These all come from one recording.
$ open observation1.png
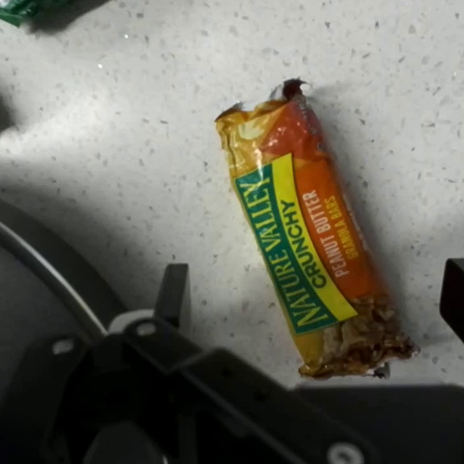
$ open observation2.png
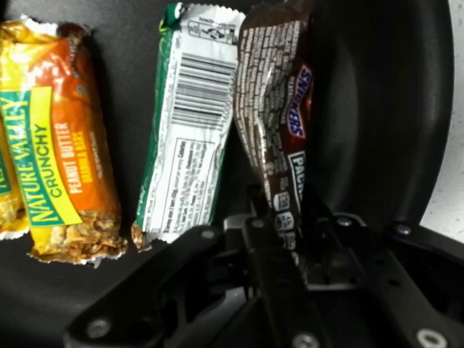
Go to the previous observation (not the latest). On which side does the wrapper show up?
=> right
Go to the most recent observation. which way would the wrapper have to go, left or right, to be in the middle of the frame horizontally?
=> right
